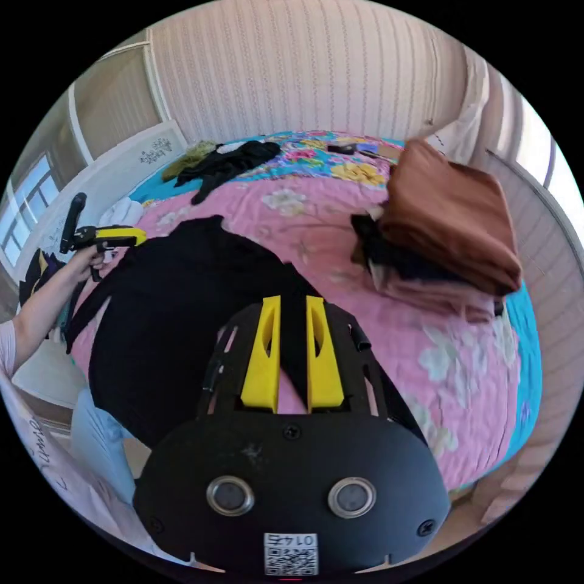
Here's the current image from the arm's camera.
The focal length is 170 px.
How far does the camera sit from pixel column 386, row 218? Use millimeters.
Pixel column 386, row 218 sits about 198 millimeters away.
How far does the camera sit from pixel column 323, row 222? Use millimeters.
Pixel column 323, row 222 sits about 383 millimeters away.
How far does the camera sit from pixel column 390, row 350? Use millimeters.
Pixel column 390, row 350 sits about 233 millimeters away.
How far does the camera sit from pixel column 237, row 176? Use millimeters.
Pixel column 237, row 176 sits about 609 millimeters away.
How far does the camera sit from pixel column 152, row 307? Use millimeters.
Pixel column 152, row 307 sits about 304 millimeters away.
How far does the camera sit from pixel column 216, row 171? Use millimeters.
Pixel column 216, row 171 sits about 619 millimeters away.
